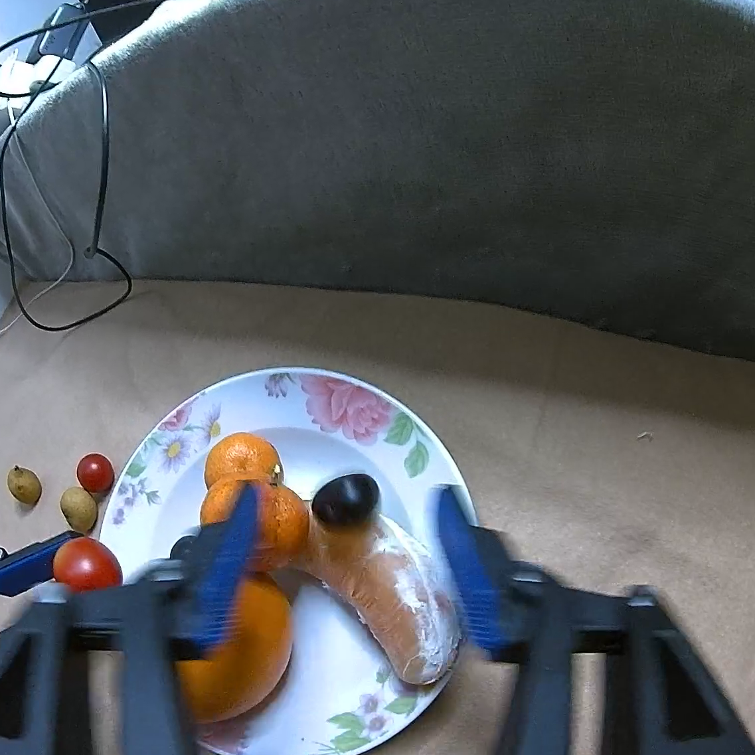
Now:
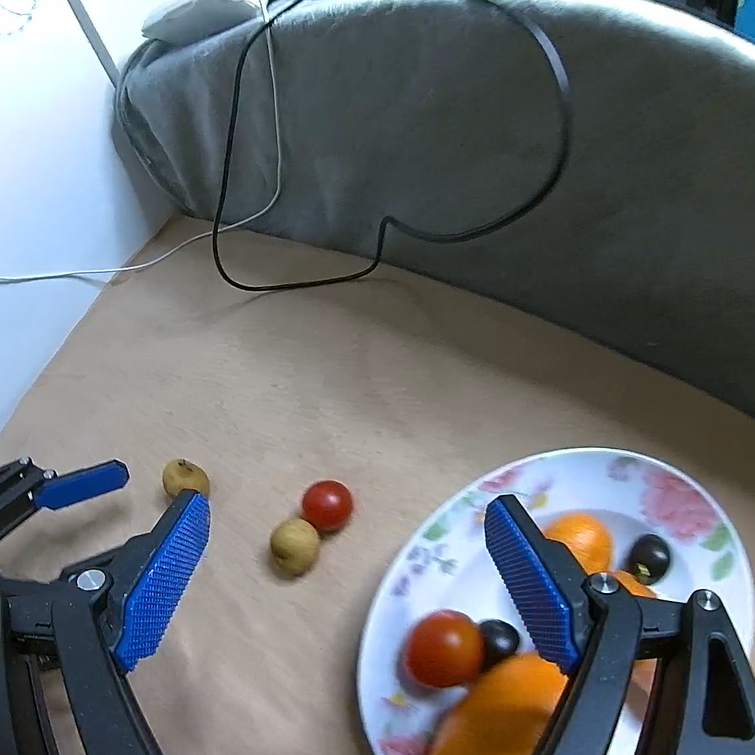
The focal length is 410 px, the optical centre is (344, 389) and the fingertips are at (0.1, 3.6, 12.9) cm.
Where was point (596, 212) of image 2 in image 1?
[225, 177]
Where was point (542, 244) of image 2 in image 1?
[215, 221]
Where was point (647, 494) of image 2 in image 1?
[311, 403]
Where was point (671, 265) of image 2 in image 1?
[293, 191]
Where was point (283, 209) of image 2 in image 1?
[81, 258]
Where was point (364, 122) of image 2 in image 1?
[83, 178]
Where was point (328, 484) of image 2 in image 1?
[91, 456]
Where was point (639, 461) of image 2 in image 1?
[292, 373]
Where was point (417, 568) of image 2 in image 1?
[128, 501]
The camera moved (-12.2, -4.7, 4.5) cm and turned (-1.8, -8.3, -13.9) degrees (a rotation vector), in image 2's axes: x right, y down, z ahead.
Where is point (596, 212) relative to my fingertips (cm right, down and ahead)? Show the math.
Same point in image 1: (225, 177)
Lens distortion: too large to triangulate
Depth by eye ≈ 14.9 cm
Right of the camera ≈ 11.6 cm
Down from the camera ≈ -8.1 cm
Offset = (right, down, depth) − fingertips = (11.6, -8.1, 14.9) − (0.1, 3.6, 12.9) = (11.5, -11.7, 2.0) cm
Would closing now pinch that exact spot? no
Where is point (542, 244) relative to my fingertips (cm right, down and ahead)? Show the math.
Same point in image 1: (215, 221)
Lens distortion: too large to triangulate
Depth by eye ≈ 18.7 cm
Right of the camera ≈ 10.4 cm
Down from the camera ≈ -7.6 cm
Offset = (right, down, depth) − fingertips = (10.4, -7.6, 18.7) − (0.1, 3.6, 12.9) = (10.3, -11.2, 5.8) cm
Would closing now pinch that exact spot? no
